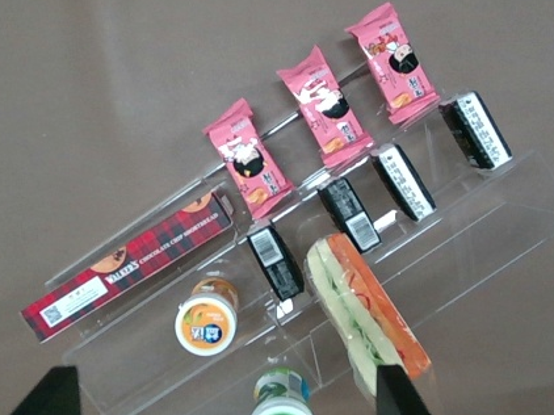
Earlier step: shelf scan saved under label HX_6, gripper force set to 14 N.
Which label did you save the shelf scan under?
Under HX_6.

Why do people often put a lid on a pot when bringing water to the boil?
A lid traps heat and steam, so the water boils faster.

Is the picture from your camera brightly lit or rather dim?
It is rather dim, with muted lighting over a grey-brown surface.

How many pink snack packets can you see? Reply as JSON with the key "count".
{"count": 3}

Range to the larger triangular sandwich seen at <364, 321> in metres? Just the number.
0.410

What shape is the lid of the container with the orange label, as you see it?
The lid is round.

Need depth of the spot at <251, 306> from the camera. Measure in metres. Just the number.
0.600

